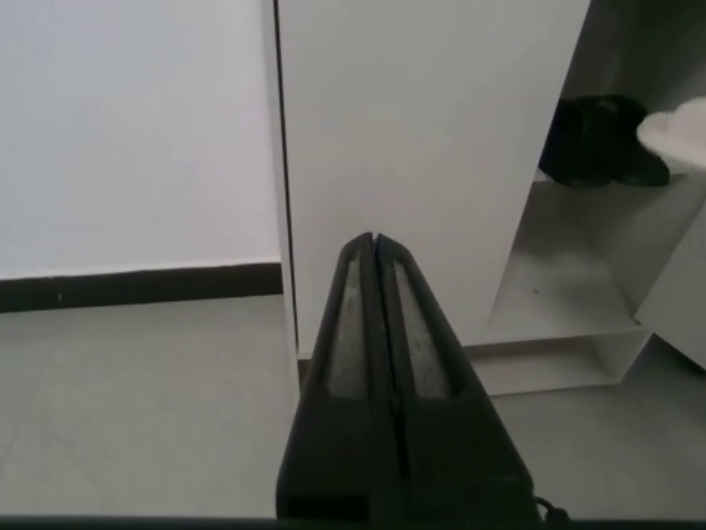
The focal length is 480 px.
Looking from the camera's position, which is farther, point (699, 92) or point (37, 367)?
point (37, 367)

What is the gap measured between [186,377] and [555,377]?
51.0cm

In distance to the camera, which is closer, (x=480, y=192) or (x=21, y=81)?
(x=480, y=192)

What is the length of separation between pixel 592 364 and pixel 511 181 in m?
0.396

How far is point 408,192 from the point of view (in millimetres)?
406

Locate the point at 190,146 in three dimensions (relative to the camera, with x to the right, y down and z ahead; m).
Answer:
(-0.207, -0.151, 0.611)

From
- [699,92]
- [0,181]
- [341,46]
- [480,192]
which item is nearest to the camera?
[341,46]

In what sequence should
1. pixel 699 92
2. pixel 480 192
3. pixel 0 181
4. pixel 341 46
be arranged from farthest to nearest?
pixel 0 181, pixel 699 92, pixel 480 192, pixel 341 46

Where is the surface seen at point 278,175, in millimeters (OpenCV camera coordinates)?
(-57, -68, 369)

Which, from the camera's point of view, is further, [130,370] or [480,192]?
[130,370]

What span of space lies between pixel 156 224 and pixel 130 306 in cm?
16.2

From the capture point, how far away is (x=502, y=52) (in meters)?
0.343

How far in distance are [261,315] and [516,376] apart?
382mm

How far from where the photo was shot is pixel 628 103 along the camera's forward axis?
0.539 m

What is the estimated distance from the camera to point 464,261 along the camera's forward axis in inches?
18.52

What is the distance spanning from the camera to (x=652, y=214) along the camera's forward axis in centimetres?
57.5

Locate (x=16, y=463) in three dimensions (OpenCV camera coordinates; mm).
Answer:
(-407, 240, 563)

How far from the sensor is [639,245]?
601mm

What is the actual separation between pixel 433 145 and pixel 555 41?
0.355ft

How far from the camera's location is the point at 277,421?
61.4 cm

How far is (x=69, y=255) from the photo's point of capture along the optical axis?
68.6 cm

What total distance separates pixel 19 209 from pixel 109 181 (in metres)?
0.133

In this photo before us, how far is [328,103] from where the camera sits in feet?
1.126
